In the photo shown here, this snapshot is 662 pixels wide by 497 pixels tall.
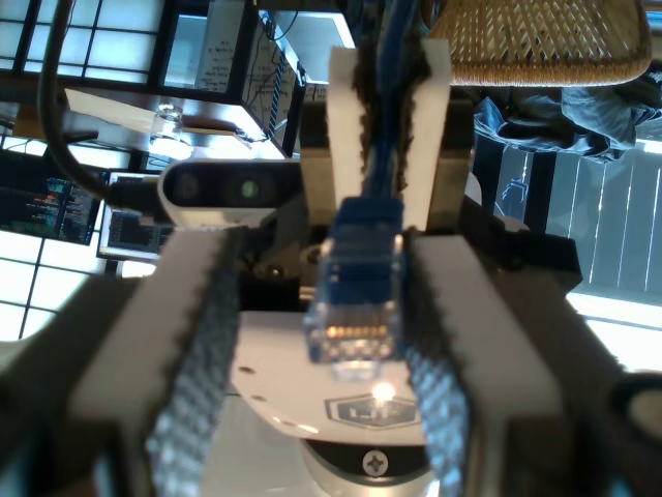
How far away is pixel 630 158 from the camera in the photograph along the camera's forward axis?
346.6cm

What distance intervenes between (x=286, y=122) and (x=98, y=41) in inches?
39.84

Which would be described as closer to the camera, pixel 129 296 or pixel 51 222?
pixel 129 296

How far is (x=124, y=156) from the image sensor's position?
2620 mm

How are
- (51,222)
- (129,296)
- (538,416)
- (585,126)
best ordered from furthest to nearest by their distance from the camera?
1. (51,222)
2. (585,126)
3. (129,296)
4. (538,416)

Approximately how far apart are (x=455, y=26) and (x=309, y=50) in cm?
60.4

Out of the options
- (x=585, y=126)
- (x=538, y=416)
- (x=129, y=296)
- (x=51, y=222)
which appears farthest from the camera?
(x=51, y=222)

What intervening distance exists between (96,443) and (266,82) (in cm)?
201.9

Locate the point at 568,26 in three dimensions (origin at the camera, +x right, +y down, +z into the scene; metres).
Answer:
(0.495, -0.466, 1.311)

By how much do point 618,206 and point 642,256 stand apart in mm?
297

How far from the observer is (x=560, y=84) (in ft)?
4.125

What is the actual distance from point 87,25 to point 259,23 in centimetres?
131.2

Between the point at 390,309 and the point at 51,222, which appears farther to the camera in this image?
the point at 51,222

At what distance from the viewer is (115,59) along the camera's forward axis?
2668 millimetres

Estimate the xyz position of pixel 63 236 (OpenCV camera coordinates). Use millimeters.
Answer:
(-1032, -62, 2473)

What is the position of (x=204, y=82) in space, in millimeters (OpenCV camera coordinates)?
(-500, -685, 2546)

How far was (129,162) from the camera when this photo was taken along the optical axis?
104.95 inches

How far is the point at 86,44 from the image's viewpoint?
8.954ft

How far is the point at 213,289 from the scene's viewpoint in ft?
0.312

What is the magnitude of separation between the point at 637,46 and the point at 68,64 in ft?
7.546

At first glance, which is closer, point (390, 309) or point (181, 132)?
point (390, 309)

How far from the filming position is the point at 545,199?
2.351 metres

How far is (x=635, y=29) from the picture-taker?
134.3 centimetres
